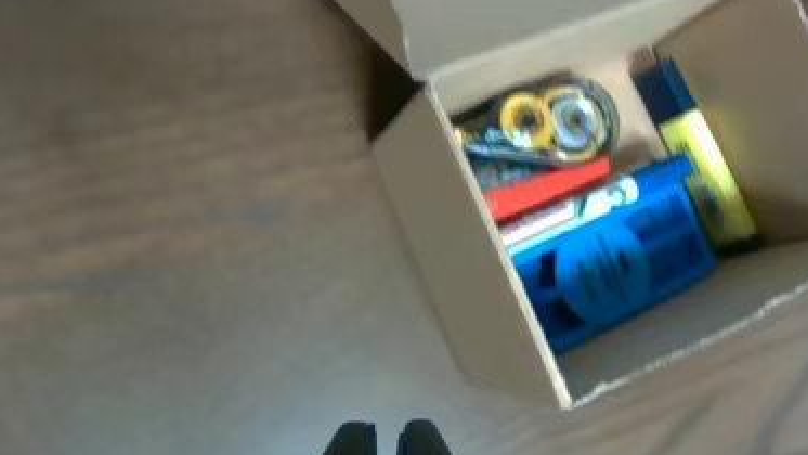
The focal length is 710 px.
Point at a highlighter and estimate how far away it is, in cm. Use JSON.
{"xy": [715, 196], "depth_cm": 38.9}
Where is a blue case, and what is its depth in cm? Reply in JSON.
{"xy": [601, 269], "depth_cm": 35.5}
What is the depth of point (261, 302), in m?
0.339
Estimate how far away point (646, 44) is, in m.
0.407
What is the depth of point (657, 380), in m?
0.385
